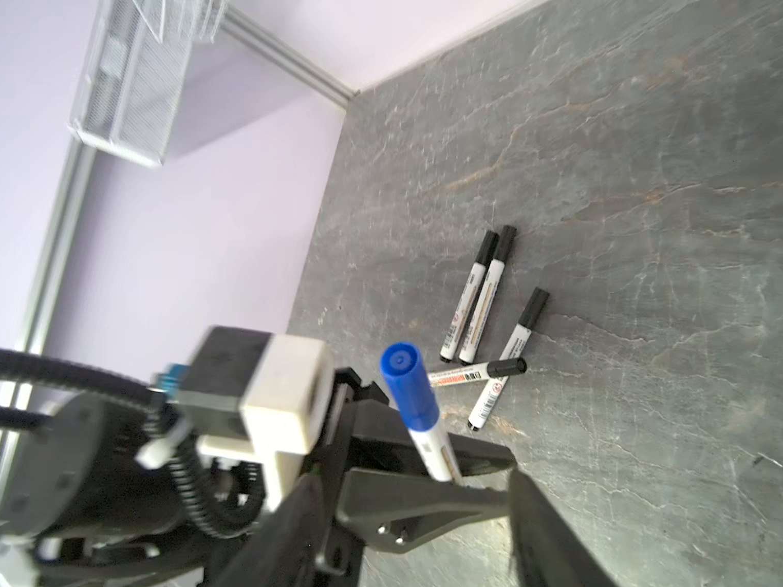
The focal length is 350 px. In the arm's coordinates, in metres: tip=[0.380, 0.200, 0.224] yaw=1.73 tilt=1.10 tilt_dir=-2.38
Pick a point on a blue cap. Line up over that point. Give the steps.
Blue cap: at (403, 368)
Spot straight below the gripper: (650, 458)
Offset right in the image ≈ 0.002 m
Offset up in the image ≈ 0.031 m
Image right, in the arm's axes = (cos(yaw), sin(yaw)) = (cos(1.73), sin(1.73)) = (-0.159, 0.987)
Image up, in the arm's axes = (-sin(yaw), cos(yaw)) = (-0.987, -0.159)
Move = offset right × image right + offset up × image up = 0.002 × (-0.159, 0.987) + 0.031 × (-0.987, -0.159) = (-0.031, -0.003) m
New position = tip + move = (0.380, 0.200) + (-0.031, -0.003) = (0.349, 0.197) m
Length of the move = √((-0.031)² + (-0.003)²) = 0.031 m
Lined up to begin with (within 0.02 m)? 0.031 ≥ 0.02, so no
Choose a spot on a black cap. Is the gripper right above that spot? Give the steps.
Black cap: at (537, 302)
Spot straight below the gripper: (650, 458)
Offset right in the image ≈ -0.057 m
Offset up in the image ≈ 0.114 m
Image right, in the arm's axes = (cos(yaw), sin(yaw)) = (cos(1.73), sin(1.73)) = (-0.159, 0.987)
Image up, in the arm's axes = (-sin(yaw), cos(yaw)) = (-0.987, -0.159)
Move = offset right × image right + offset up × image up = -0.057 × (-0.159, 0.987) + 0.114 × (-0.987, -0.159) = (-0.103, -0.074) m
New position = tip + move = (0.380, 0.200) + (-0.103, -0.074) = (0.277, 0.126) m
Length of the move = √((-0.103)² + (-0.074)²) = 0.127 m
Lined up (within 0.02 m)? 0.127 ≥ 0.02, so no
